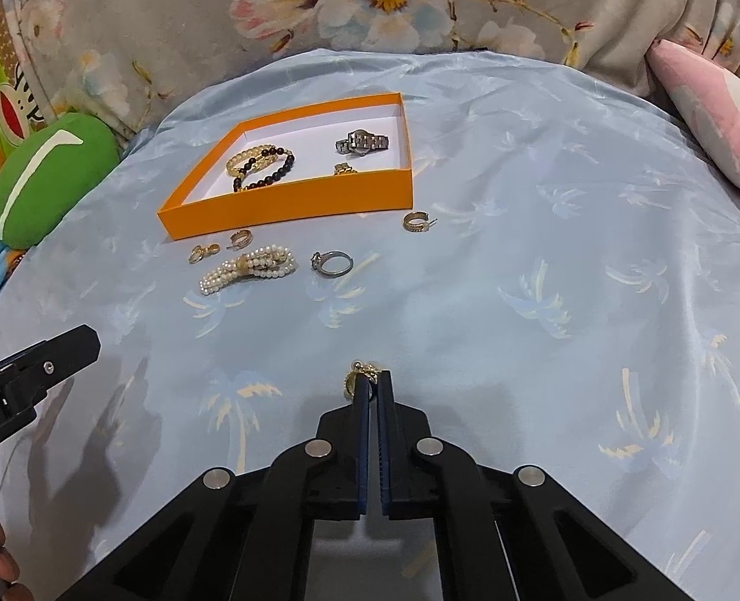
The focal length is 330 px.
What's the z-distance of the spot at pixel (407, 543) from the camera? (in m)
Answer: Around 0.091 m.
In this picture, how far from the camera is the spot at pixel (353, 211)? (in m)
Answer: 0.221 m, roughly.
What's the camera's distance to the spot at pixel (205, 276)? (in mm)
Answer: Somewhere near 200 mm.
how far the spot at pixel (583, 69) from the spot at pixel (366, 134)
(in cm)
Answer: ~47.2 cm
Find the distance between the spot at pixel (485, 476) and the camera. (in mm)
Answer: Somewhere near 68 mm.
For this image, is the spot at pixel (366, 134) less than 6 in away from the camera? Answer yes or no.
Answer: No
